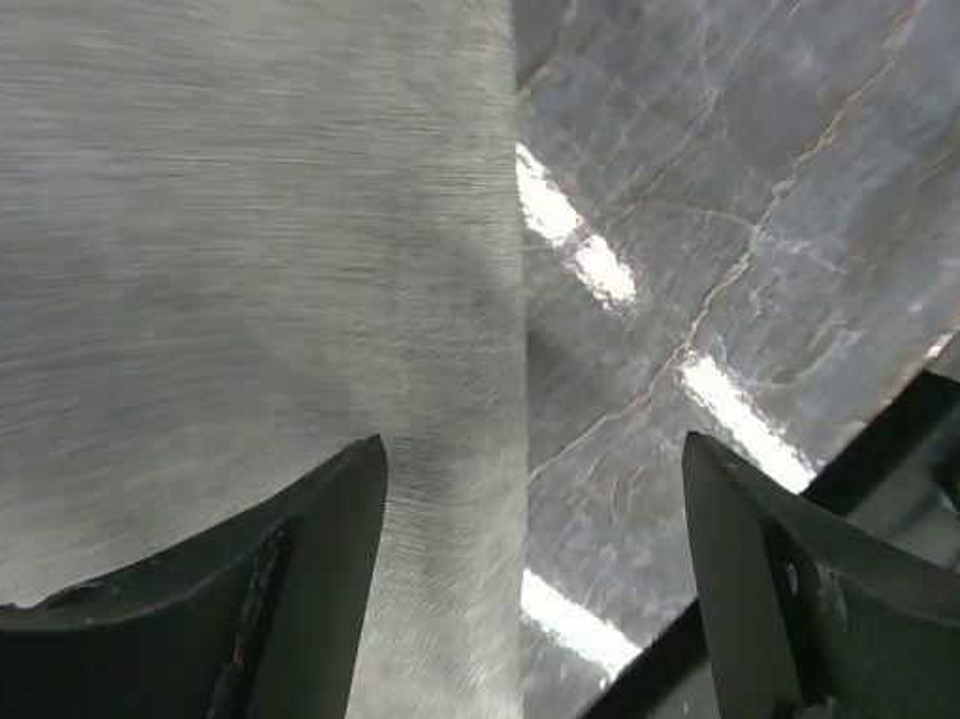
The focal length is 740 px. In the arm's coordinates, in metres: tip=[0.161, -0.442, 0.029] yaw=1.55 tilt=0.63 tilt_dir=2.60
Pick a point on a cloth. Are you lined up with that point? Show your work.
Cloth: pixel (226, 238)
Going straight down, the gripper lands at: (502, 417)
Error right in the image ≈ -0.052 m
Error up in the image ≈ 0.045 m
Image right, in the arm's axes = (cos(yaw), sin(yaw)) = (cos(1.55), sin(1.55)) = (0.021, 1.000)
Image up, in the arm's axes = (-sin(yaw), cos(yaw)) = (-1.000, 0.021)
Move = error right * image right + error up * image up = -0.052 * (0.021, 1.000) + 0.045 * (-1.000, 0.021) = (-0.046, -0.051) m
Goal = tip + move = (0.161, -0.442) + (-0.046, -0.051) = (0.115, -0.493) m
Length of the move = sqrt((-0.046)^2 + (-0.051)^2) = 0.069 m
Lined up (within 0.02 m)? 0.069 >= 0.02, so no
